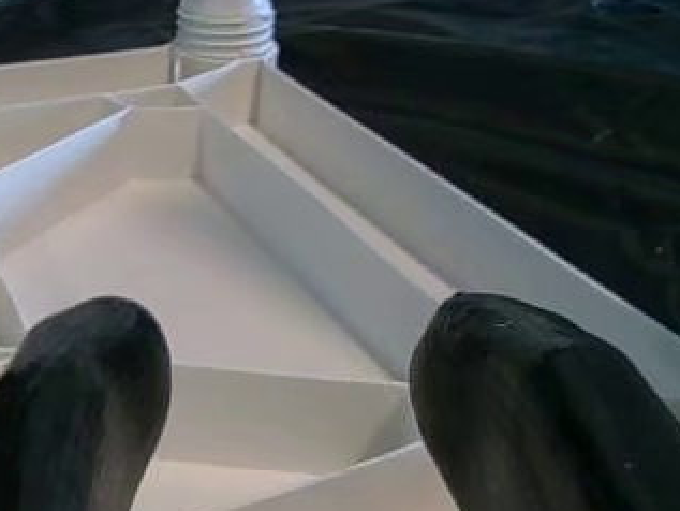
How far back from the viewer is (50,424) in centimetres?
6.8

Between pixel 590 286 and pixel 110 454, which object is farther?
pixel 590 286

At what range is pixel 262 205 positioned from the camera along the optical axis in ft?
1.087

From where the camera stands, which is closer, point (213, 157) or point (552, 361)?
point (552, 361)

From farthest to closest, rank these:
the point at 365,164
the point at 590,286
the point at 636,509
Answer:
the point at 365,164
the point at 590,286
the point at 636,509

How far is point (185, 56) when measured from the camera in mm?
407

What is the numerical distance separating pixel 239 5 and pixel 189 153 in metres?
0.085

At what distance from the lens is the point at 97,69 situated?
0.384m

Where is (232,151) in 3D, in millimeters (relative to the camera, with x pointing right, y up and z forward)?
(-43, 42, 350)

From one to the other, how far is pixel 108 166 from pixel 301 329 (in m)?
0.119

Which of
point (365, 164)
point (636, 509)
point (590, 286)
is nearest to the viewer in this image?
point (636, 509)

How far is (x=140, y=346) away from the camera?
0.305 feet

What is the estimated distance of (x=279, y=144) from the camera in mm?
392

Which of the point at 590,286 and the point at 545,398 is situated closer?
the point at 545,398

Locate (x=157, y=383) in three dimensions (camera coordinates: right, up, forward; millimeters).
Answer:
(-21, -14, 97)

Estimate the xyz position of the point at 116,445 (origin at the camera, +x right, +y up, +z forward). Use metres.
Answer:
(-0.020, -0.017, 0.077)

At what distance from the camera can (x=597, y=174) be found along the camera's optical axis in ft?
1.476

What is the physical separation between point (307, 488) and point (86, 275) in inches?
5.96

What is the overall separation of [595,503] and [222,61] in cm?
37.1

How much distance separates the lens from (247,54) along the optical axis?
0.416 metres

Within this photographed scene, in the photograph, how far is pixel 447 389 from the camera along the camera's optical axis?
9.6cm

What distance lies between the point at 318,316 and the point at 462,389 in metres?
0.201

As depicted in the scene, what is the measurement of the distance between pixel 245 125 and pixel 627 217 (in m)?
0.177
